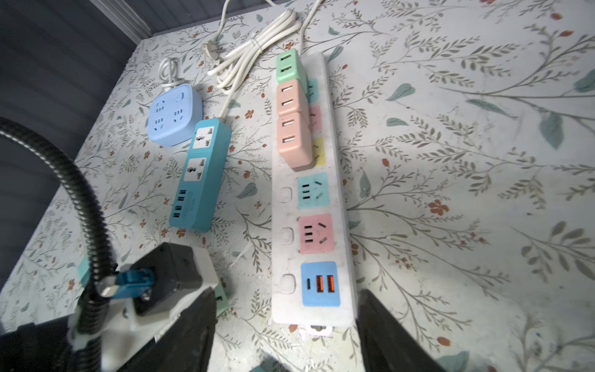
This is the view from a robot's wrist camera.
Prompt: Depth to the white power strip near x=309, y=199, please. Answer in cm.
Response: ~21.9 cm

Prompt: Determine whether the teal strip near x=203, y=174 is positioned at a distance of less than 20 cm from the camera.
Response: no

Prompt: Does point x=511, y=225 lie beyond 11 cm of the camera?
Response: yes

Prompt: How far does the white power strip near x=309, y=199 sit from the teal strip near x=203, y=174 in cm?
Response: ~16.0 cm

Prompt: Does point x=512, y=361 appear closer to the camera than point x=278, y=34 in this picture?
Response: yes

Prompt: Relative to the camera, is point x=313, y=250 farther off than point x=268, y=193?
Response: no

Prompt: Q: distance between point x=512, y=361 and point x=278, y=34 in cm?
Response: ~43.9 cm

